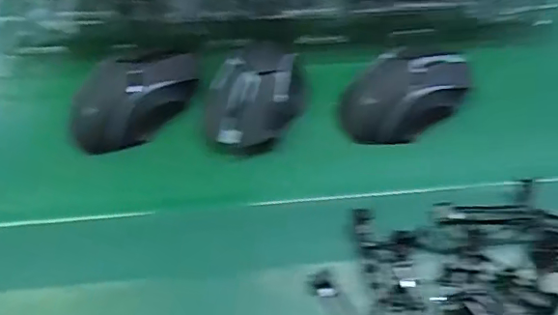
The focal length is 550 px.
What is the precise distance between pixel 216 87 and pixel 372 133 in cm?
12.7

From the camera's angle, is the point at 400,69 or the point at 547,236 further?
the point at 400,69

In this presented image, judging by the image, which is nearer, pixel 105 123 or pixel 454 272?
pixel 454 272

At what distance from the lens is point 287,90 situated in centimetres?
42.4

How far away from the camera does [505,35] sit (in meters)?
0.512

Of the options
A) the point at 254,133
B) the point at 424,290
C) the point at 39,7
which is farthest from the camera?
the point at 39,7

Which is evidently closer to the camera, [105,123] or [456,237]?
[456,237]

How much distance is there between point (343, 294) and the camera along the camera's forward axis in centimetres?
35.4

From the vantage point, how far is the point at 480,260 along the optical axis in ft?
1.183

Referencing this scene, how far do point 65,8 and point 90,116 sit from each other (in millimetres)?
117

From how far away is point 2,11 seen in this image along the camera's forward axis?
0.457m

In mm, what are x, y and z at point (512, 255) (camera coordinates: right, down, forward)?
(154, 65, 362)

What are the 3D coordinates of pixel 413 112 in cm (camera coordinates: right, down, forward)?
(10.4, -3.5, 42.1)

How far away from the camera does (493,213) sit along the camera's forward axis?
1.251 ft

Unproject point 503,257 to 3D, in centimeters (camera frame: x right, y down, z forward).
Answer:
(14.8, 6.6, 36.0)

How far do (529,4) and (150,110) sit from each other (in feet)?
1.114

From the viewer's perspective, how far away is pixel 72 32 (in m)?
0.490

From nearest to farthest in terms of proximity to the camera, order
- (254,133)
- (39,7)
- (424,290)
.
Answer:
(424,290)
(254,133)
(39,7)

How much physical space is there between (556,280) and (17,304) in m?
0.351

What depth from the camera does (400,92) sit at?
420 millimetres

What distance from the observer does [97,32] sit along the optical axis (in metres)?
0.498

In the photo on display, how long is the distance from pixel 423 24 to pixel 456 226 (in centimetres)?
21.4

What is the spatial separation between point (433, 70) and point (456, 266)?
15.1 cm
